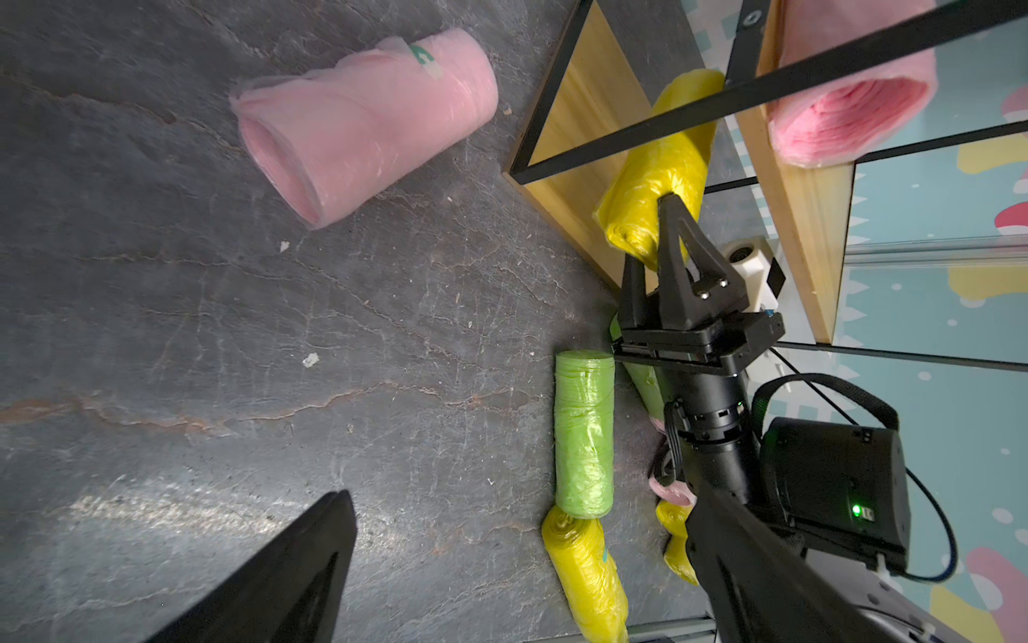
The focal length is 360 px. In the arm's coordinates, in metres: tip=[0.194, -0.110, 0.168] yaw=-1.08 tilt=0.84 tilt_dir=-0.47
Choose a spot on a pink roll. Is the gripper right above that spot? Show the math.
Pink roll: pixel (361, 122)
Where the gripper would land: (338, 399)
Offset right in the picture ≈ -0.001 m
Offset up in the picture ≈ 0.134 m
Picture right, in the arm's axes = (cos(yaw), sin(yaw)) = (cos(-1.08), sin(-1.08)) = (0.471, -0.882)
Picture up, in the arm's axes = (-sin(yaw), cos(yaw)) = (0.882, 0.471)
Move = offset right × picture right + offset up × picture up = -0.001 × (0.471, -0.882) + 0.134 × (0.882, 0.471) = (0.118, 0.064) m
Target = tip + move = (0.194, -0.110) + (0.118, 0.064) = (0.312, -0.046) m
Length of the move = √(0.118² + 0.064²) = 0.134 m
Lined up (within 0.02 m)? 0.134 ≥ 0.02, so no
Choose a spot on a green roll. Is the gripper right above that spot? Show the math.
Green roll: pixel (584, 434)
Where the gripper would land: (338, 399)
Offset right in the picture ≈ 0.184 m
Offset up in the picture ≈ -0.053 m
Picture right, in the arm's axes = (cos(yaw), sin(yaw)) = (cos(-1.08), sin(-1.08)) = (0.471, -0.882)
Picture up, in the arm's axes = (-sin(yaw), cos(yaw)) = (0.882, 0.471)
Move = offset right × picture right + offset up × picture up = 0.184 × (0.471, -0.882) + (-0.053) × (0.882, 0.471) = (0.040, -0.187) m
Target = tip + move = (0.194, -0.110) + (0.040, -0.187) = (0.234, -0.297) m
Length of the move = √(0.040² + (-0.187)²) = 0.191 m
Lined up (within 0.02 m)? 0.191 ≥ 0.02, so no
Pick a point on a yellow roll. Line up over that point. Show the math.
Yellow roll: pixel (663, 161)
Where the gripper would land: (338, 399)
Offset right in the picture ≈ 0.162 m
Offset up in the picture ≈ 0.137 m
Picture right, in the arm's axes = (cos(yaw), sin(yaw)) = (cos(-1.08), sin(-1.08)) = (0.471, -0.882)
Picture up, in the arm's axes = (-sin(yaw), cos(yaw)) = (0.882, 0.471)
Move = offset right × picture right + offset up × picture up = 0.162 × (0.471, -0.882) + 0.137 × (0.882, 0.471) = (0.197, -0.078) m
Target = tip + move = (0.194, -0.110) + (0.197, -0.078) = (0.391, -0.188) m
Length of the move = √(0.197² + (-0.078)²) = 0.212 m
Lined up to begin with (within 0.02 m)? 0.212 ≥ 0.02, so no
